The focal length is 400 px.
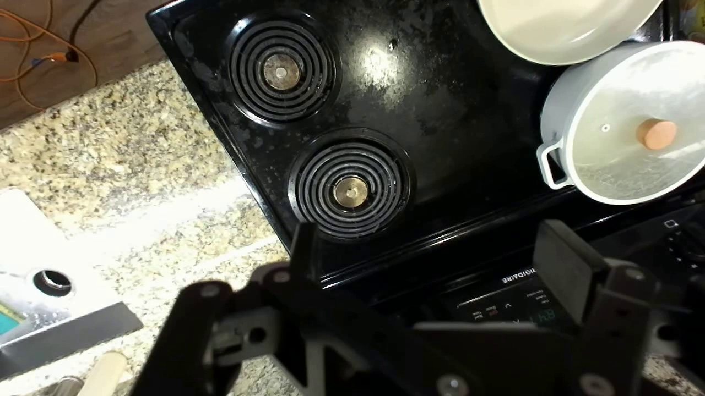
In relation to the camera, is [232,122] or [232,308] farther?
[232,122]

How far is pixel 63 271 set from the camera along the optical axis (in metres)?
0.98

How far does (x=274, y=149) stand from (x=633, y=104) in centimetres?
55.7

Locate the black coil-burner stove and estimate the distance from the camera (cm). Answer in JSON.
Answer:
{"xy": [451, 126], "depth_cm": 70.2}

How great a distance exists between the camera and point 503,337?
9.4cm

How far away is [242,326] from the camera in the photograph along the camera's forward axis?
110mm

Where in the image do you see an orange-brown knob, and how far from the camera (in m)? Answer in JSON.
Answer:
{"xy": [656, 134], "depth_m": 0.573}

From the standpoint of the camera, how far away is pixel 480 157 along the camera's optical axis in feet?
2.40

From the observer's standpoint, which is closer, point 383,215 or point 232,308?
point 232,308

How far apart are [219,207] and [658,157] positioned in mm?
762

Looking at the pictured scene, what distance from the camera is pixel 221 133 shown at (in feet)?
2.16

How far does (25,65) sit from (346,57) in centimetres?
141.0

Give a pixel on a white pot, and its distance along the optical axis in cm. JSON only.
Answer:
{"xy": [562, 105], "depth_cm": 62.2}

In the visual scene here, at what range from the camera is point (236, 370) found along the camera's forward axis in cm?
11.1

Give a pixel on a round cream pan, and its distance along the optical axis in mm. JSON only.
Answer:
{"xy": [570, 27], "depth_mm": 621}

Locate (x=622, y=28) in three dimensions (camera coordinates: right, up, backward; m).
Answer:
(0.397, 0.254, -0.600)

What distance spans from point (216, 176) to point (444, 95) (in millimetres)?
438

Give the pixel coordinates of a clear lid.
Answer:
(612, 159)

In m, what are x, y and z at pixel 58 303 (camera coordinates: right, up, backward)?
(-0.751, -0.265, -1.025)

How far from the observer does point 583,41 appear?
616mm

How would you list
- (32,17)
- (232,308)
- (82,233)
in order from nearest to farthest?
(232,308)
(82,233)
(32,17)

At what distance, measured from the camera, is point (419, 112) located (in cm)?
68.5
